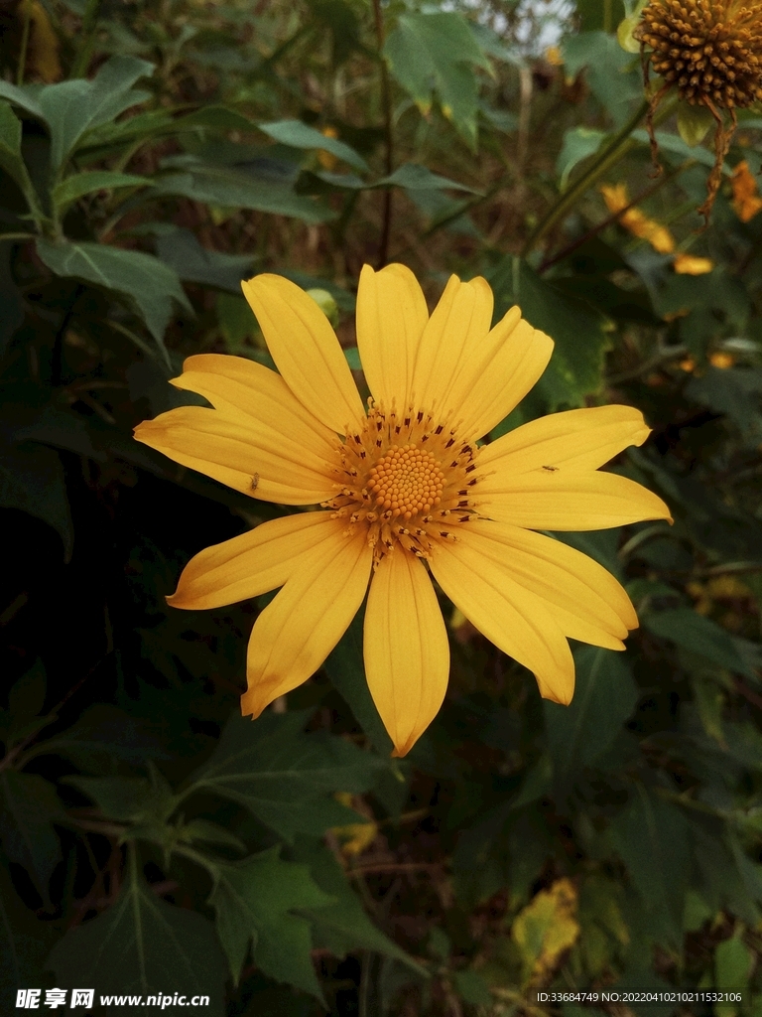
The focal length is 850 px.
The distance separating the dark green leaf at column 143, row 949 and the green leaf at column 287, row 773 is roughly 53 millimetres.
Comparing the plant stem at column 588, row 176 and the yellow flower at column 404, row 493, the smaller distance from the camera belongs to the yellow flower.
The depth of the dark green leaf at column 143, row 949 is 205 millimetres.
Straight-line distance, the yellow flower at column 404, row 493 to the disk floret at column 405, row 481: 3 millimetres.
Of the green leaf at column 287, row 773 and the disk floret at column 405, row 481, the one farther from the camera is the green leaf.
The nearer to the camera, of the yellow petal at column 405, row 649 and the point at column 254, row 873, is the yellow petal at column 405, row 649.
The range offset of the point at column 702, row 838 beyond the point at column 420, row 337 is 125 millimetres.
